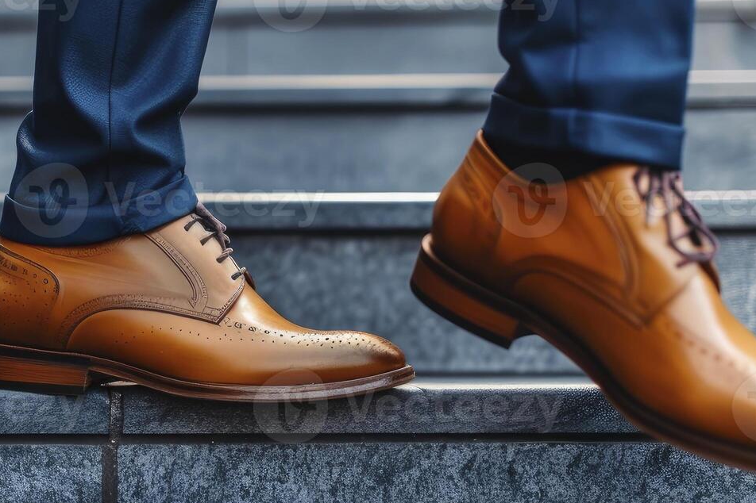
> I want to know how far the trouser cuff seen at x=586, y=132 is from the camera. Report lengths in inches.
Somewhere near 23.0 inches.
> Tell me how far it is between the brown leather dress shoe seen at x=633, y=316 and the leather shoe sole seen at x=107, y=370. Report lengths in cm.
Around 30.7 centimetres.
